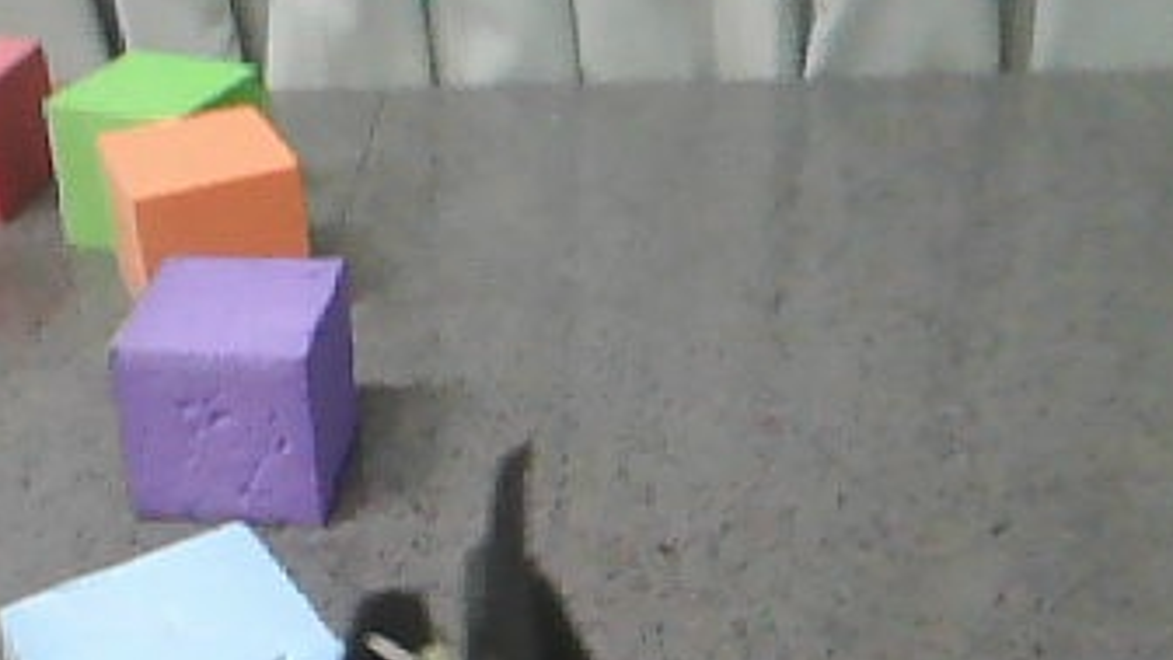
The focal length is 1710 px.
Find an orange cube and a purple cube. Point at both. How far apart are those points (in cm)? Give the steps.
Orange cube: pixel (204, 183), depth: about 58.3 cm
Purple cube: pixel (235, 354), depth: about 48.5 cm
Difference in the image plane: about 5.6 cm
Depth difference = 58.3 - 48.5 = 9.8 cm
Total distance = sqrt(difference in the image plane^2 + depth difference^2) = sqrt(5.6^2 + 9.8^2) = 11.3 cm
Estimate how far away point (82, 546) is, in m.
0.51
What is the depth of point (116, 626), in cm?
38.4
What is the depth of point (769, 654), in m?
0.45
